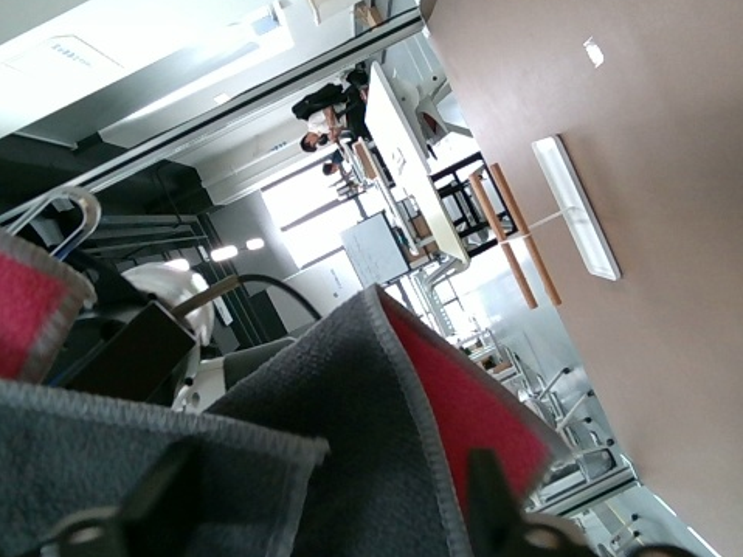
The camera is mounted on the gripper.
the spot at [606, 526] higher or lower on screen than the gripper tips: lower
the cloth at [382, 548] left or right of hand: right
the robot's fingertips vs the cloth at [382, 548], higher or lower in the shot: higher
